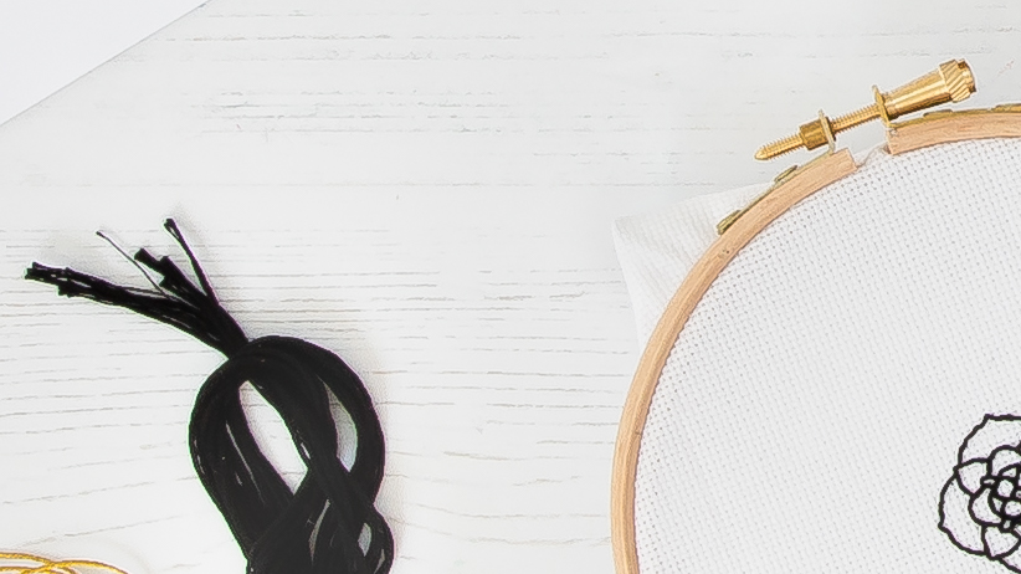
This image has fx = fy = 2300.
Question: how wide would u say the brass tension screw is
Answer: 7 mm

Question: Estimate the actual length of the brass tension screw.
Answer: 39 mm

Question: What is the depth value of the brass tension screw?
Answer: 390 mm

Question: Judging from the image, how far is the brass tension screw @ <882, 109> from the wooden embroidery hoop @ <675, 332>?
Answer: 52 mm

